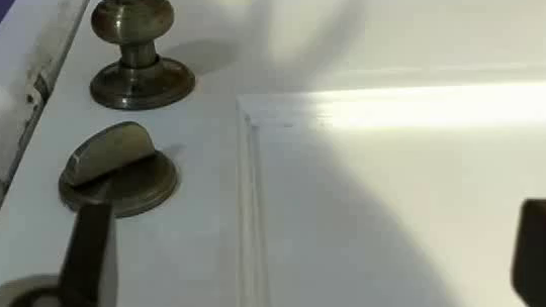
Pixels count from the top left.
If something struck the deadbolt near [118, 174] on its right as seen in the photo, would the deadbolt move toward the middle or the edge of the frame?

The edge

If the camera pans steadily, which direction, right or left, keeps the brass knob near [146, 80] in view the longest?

Left

